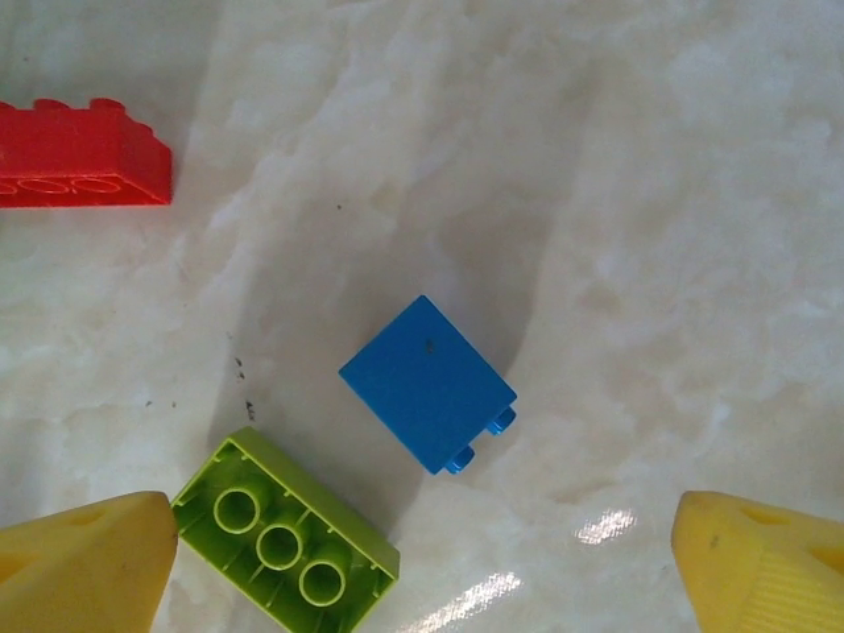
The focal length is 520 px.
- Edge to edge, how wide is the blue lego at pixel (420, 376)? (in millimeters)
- 38 millimeters or so.
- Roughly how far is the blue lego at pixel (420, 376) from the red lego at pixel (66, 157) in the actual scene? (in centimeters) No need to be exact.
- About 11 centimeters apart.
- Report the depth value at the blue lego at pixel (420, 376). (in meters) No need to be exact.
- 0.14 meters or so.
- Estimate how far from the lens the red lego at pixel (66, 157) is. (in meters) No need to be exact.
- It's roughly 0.14 meters from the lens.
